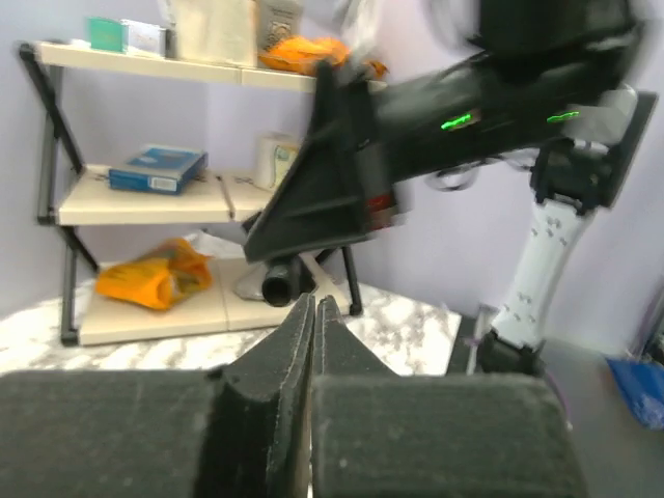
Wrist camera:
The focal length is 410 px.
1. If I'm looking through this camera, how far away is pixel <99, 210> in cm?
56.4 centimetres
2. If I'm looking through this camera, how far away is pixel <387, 122> in cm?
22.2 centimetres
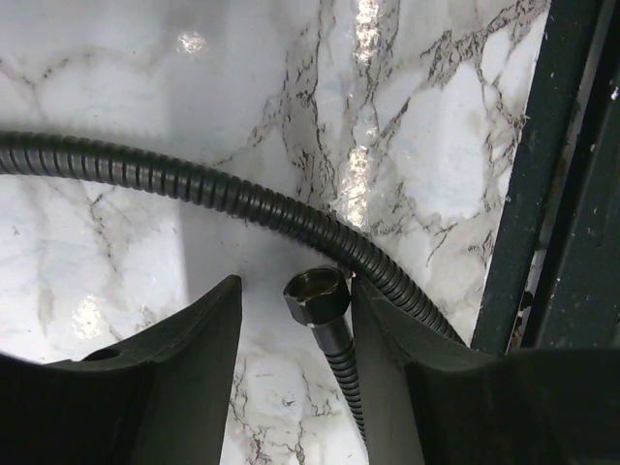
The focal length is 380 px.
3. If I'm looking through this camera, how far away is pixel <24, 27> in cm?
11.5 centimetres
4. If I'm looking through this camera, how far away is pixel <390, 38> in cm?
12.9 centimetres
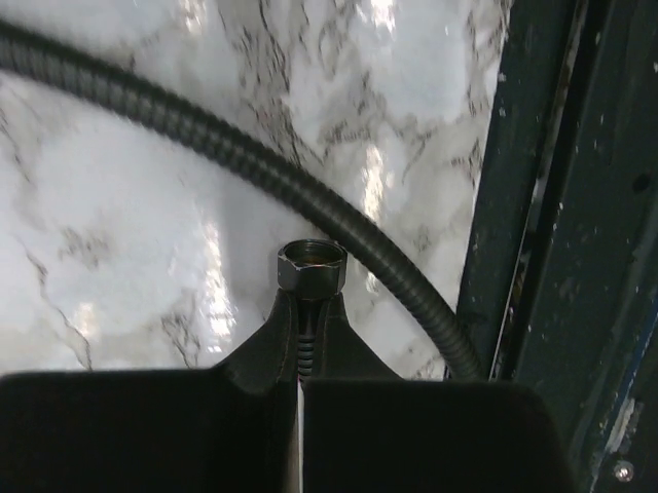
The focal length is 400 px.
5. If I'm looking through this camera, how far away is pixel <577, 194> in cm?
15.9 centimetres
6. If I'm looking through this camera, how far away is pixel <487, 158> in cm?
15.1 centimetres
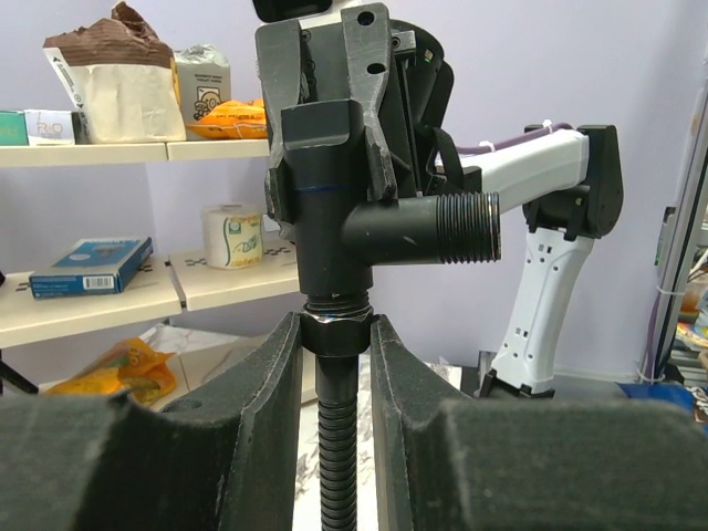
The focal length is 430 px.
7. If I'm looking through this camera, how far away is pixel <427, 224> in cm?
11.9 centimetres
8. If I'm looking through this camera, how far away is pixel <653, 267> in cm?
73.9 centimetres
